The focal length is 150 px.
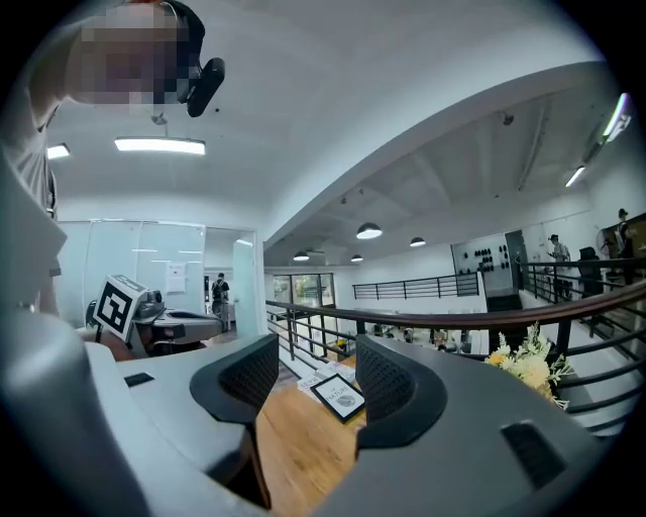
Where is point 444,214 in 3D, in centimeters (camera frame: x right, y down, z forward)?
(511.2, -183.7, 528.8)

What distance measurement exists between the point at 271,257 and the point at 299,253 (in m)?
1.382

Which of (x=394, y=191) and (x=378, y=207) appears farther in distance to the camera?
(x=378, y=207)

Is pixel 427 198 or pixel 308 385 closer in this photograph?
pixel 308 385

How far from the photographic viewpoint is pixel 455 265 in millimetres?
5382

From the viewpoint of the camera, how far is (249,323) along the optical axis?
268.4cm

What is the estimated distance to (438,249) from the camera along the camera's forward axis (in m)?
5.724

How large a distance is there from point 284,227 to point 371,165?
1.595 meters

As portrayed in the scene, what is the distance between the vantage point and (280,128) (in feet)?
6.622

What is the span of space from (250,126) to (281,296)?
6.223m

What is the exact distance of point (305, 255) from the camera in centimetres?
528.9

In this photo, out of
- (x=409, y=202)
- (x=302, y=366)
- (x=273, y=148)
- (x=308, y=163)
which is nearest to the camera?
(x=308, y=163)

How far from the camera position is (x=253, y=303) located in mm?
2651

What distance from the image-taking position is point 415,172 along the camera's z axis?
3.312 metres

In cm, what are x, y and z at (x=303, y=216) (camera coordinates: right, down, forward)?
(-26.0, -55.7, 198.8)

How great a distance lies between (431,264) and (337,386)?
721.3 cm

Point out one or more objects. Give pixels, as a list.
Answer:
- flowers (520, 365)

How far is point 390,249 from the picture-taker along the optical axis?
24.030ft
